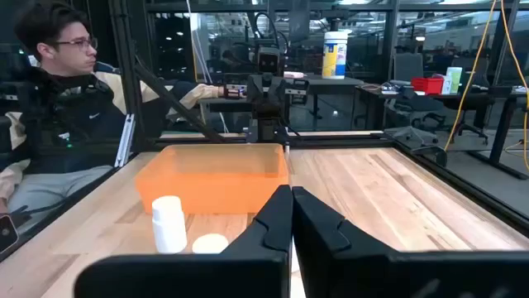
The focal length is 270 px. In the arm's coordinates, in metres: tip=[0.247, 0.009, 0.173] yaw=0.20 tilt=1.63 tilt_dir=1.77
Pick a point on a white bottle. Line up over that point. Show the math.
White bottle: at (168, 213)
Spot straight below the gripper: below the picture
Error right in the picture ≈ -0.141 m
Error up in the picture ≈ 0.200 m
Picture right, in the arm's axes = (cos(yaw), sin(yaw)) = (cos(0.20), sin(0.20)) = (0.980, 0.199)
Picture up, in the arm's axes = (-sin(yaw), cos(yaw)) = (-0.199, 0.980)
Move = error right * picture right + error up * picture up = -0.141 * (0.980, 0.199) + 0.200 * (-0.199, 0.980) = (-0.178, 0.168) m
Target = tip + move = (0.247, 0.009) + (-0.178, 0.168) = (0.069, 0.177) m
Distance to move = sqrt((-0.178)^2 + 0.168^2) = 0.245 m
Lined up already (within 0.02 m)? 0.245 >= 0.02, so no
